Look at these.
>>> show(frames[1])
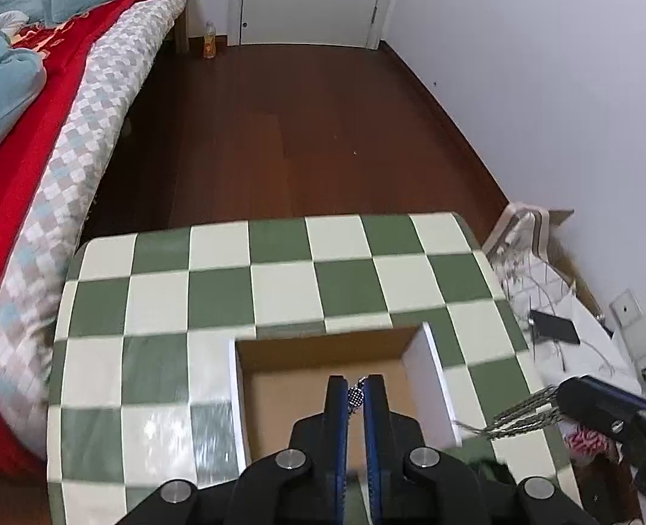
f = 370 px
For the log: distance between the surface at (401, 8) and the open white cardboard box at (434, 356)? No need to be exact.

about 216 cm

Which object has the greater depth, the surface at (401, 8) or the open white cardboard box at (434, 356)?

the surface at (401, 8)

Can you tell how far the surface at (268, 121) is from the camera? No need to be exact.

about 141 cm

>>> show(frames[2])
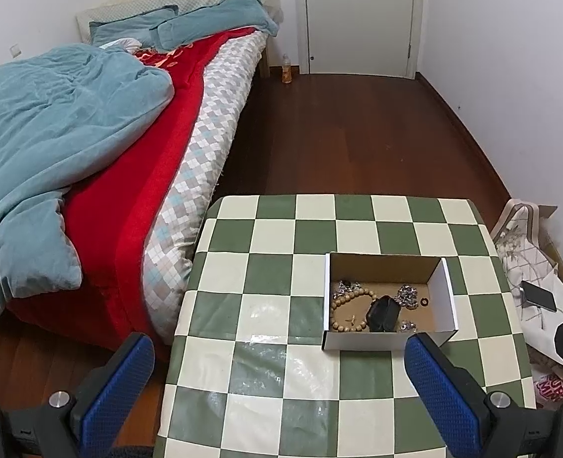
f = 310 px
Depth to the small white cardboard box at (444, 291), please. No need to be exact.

about 39 cm

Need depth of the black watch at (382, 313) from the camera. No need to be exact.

about 40 cm

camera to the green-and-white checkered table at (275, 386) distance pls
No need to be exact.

about 37 cm

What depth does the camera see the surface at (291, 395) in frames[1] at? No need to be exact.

about 35 cm

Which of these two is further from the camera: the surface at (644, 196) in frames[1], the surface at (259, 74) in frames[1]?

the surface at (259, 74) in frames[1]

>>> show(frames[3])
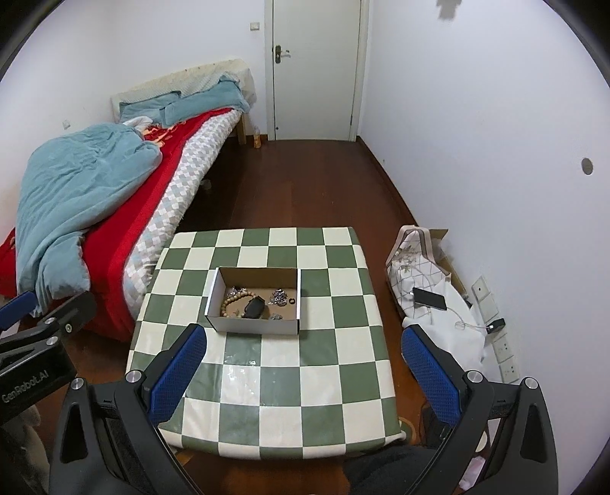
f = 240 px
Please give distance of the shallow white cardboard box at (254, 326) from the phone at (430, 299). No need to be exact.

about 68 cm

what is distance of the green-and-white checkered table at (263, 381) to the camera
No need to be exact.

about 40 cm

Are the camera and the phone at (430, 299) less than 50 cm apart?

no

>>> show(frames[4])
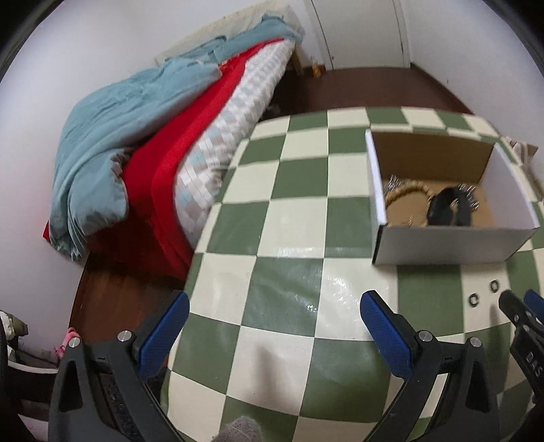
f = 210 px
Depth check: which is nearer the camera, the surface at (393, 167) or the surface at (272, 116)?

the surface at (393, 167)

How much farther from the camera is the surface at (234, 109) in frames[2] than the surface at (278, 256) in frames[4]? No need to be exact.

72 cm

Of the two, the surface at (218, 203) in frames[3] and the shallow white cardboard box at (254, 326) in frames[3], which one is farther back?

the surface at (218, 203) in frames[3]

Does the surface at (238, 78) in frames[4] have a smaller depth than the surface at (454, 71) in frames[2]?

yes

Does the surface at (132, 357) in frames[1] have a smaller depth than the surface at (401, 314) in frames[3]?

yes

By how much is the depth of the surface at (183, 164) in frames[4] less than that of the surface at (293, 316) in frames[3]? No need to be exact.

13 cm

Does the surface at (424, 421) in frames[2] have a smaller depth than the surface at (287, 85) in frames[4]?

yes

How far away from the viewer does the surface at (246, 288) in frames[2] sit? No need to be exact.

about 48 cm

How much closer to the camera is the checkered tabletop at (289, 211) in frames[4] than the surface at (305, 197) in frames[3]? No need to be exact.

129 cm

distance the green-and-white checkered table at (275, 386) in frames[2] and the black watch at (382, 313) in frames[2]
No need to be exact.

about 18 cm

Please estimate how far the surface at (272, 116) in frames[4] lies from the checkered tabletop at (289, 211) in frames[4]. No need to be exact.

about 131 cm

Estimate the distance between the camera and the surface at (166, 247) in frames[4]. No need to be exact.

about 42 cm

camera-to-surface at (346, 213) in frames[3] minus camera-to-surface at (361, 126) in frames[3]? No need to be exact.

about -67 cm

